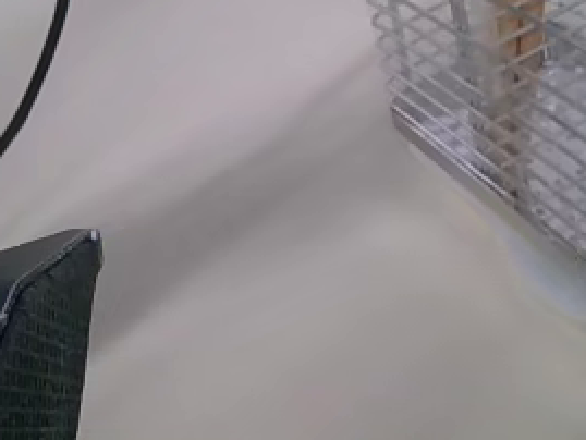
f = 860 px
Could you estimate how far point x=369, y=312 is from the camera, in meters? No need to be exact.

0.31 m

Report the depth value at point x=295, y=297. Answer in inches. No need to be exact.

13 in

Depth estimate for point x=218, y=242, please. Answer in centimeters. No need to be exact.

36 cm

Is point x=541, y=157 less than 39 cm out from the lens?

Yes

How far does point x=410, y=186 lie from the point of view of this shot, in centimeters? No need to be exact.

35 cm

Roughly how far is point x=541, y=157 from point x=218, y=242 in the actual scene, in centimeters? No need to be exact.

13 cm

